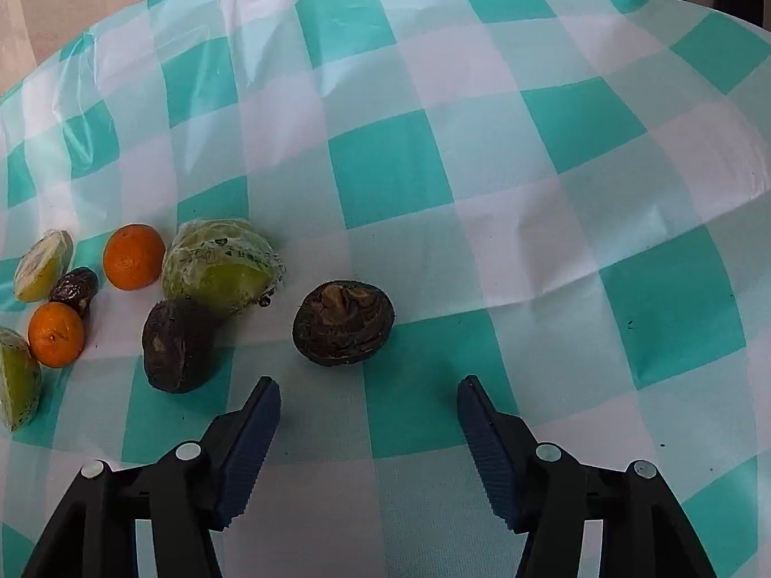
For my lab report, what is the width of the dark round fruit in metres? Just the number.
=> 0.039
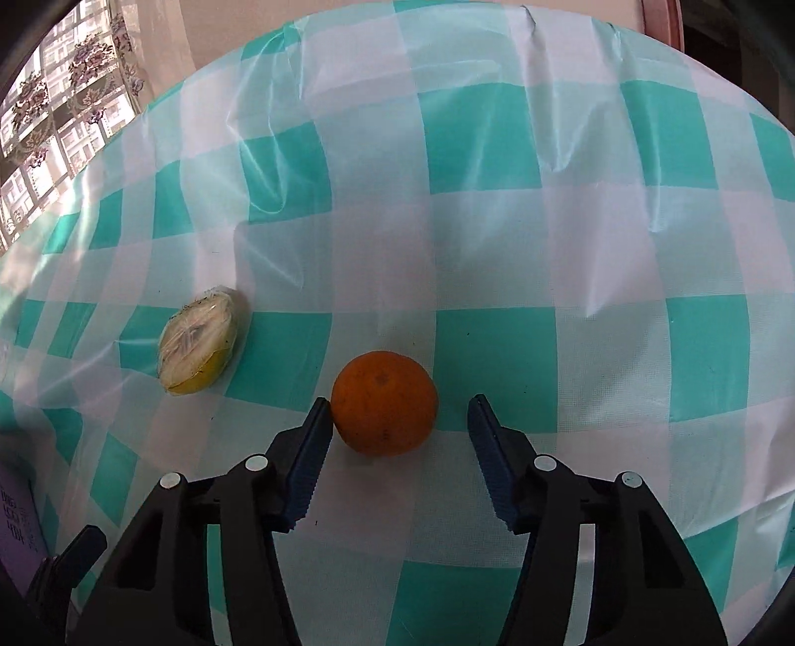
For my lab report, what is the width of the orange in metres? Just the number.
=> 0.040
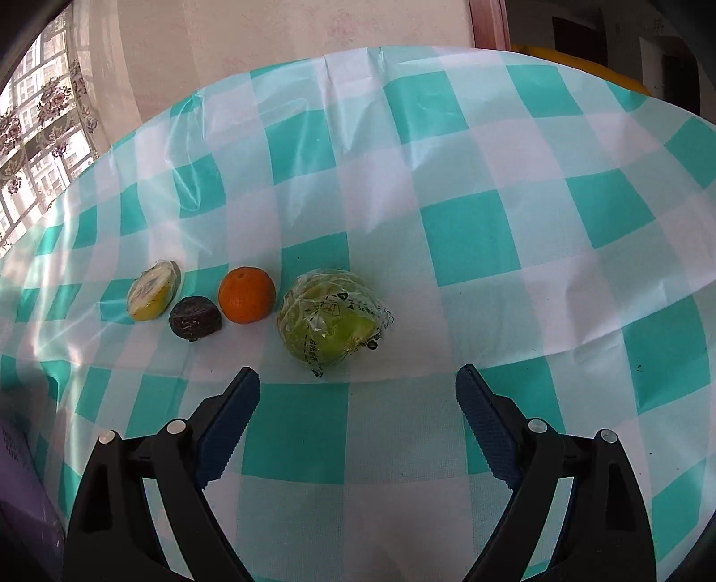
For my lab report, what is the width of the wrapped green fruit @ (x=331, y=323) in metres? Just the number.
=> 0.057
